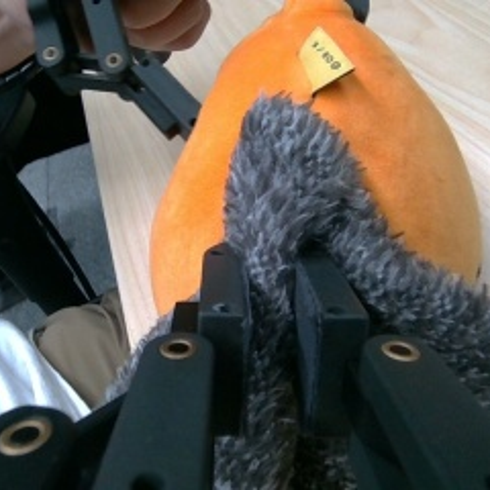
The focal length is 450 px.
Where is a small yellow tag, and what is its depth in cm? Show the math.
Pixel: (327, 66)
Edge pixels: (305, 66), (338, 46)
Size in pixels = √((338 - 305)² + (66 - 46)²) = 39 px
Actual size ≈ 1.1 cm
Distance from the camera = focal length · actual size / size in pixels = 450 · 1.1 / 39 = 12.7 cm
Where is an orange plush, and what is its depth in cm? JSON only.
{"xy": [376, 107], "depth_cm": 12.8}
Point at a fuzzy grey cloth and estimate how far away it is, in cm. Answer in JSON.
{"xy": [299, 199], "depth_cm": 9.5}
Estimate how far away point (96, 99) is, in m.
0.420
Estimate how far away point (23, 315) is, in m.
1.348
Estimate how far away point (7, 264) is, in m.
0.492
